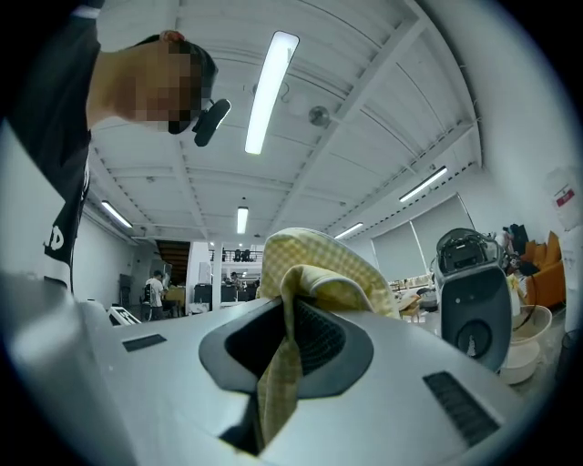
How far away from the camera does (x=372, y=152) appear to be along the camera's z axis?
73.58 inches

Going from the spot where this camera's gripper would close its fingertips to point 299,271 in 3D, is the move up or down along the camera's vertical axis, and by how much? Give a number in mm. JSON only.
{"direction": "up", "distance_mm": 21}

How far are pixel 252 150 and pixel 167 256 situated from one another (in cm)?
519.0

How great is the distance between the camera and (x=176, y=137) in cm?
125.5

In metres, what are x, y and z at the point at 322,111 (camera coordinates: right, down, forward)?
(0.291, -1.091, 1.020)

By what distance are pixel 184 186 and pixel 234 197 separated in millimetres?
977

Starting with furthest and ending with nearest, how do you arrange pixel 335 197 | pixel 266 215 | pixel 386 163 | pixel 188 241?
pixel 188 241, pixel 266 215, pixel 335 197, pixel 386 163

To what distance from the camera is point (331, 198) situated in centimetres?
301.6

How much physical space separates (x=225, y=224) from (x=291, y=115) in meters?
3.20

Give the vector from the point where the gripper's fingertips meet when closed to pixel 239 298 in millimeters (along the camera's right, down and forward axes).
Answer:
(-1645, 2104, 3882)

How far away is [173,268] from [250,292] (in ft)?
9.79

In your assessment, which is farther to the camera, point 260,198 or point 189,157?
point 260,198

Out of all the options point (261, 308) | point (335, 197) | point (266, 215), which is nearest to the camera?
point (261, 308)

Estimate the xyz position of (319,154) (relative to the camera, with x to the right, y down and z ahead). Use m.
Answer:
(0.375, -1.016, 1.691)

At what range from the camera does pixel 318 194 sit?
2.83 metres

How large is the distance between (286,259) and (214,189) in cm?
279.9

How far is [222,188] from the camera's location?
239.4 centimetres

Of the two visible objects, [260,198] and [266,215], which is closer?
[260,198]

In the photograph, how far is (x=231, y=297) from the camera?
3.85m

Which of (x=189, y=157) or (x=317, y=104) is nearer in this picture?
(x=317, y=104)

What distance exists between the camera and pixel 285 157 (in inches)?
75.80

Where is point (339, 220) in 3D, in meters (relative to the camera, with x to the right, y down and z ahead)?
(1.462, -0.292, 4.062)

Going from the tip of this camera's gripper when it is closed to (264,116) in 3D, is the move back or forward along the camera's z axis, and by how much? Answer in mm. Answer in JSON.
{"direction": "forward", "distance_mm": 954}

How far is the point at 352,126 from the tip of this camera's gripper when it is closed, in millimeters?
2143

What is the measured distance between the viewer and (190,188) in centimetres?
217.7

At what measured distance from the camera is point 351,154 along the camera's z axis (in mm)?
1918

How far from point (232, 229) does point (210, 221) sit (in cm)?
75.1
